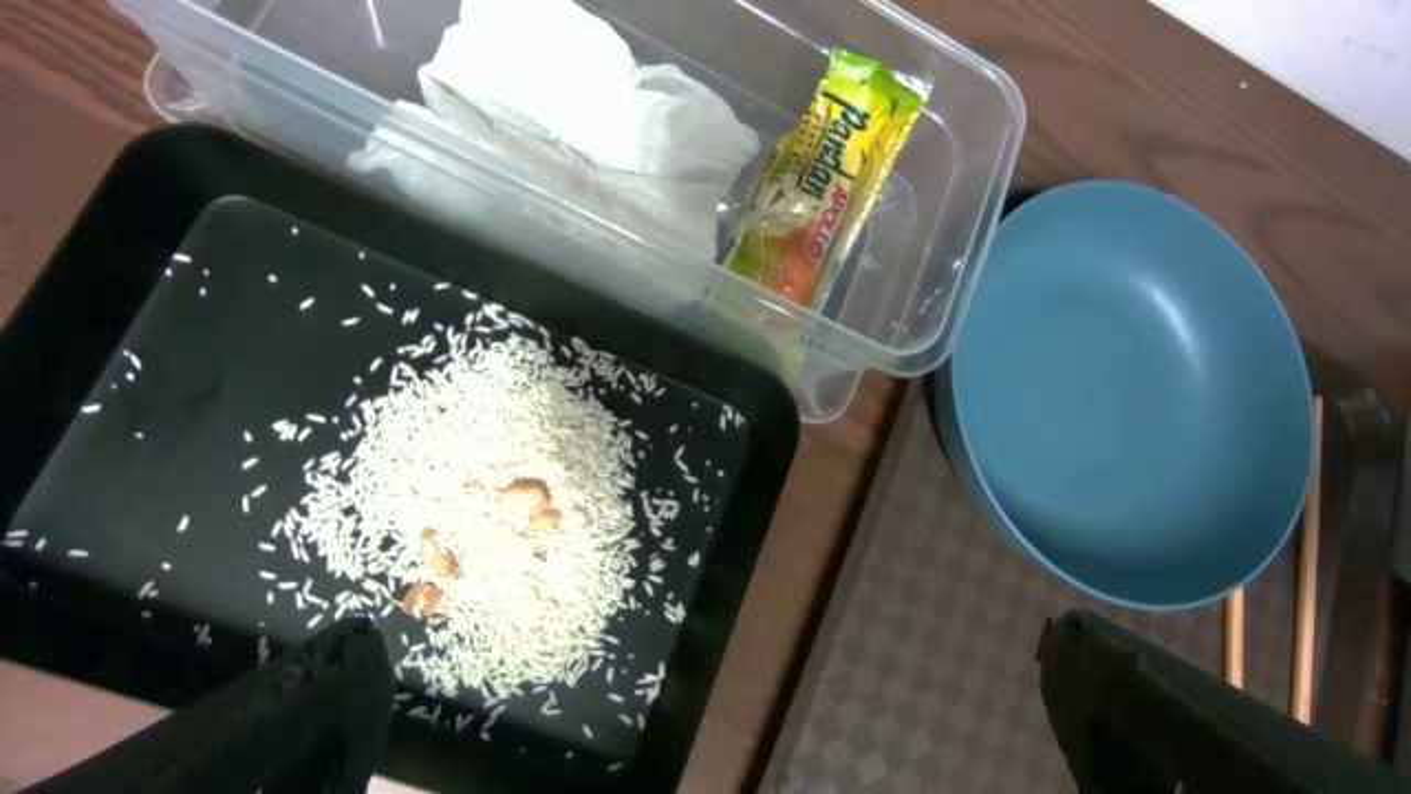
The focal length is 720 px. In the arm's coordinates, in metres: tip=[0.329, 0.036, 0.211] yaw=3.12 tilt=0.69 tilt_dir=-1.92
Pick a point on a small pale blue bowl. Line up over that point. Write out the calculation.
Small pale blue bowl: pixel (1125, 406)
Where the gripper would land: (571, 574)
Error right in the image ≈ 0.285 m
Error up in the image ≈ 0.087 m
Image right, in the arm's axes = (cos(yaw), sin(yaw)) = (cos(3.12), sin(3.12)) = (-1.000, 0.022)
Image up, in the arm's axes = (-sin(yaw), cos(yaw)) = (-0.022, -1.000)
Move = error right * image right + error up * image up = 0.285 * (-1.000, 0.022) + 0.087 * (-0.022, -1.000) = (-0.287, -0.081) m
Goal = tip + move = (0.329, 0.036) + (-0.287, -0.081) = (0.042, -0.045) m
Length of the move = sqrt((-0.287)^2 + (-0.081)^2) = 0.298 m
Lined up before the move (within 0.02 m)? 0.298 >= 0.02, so no
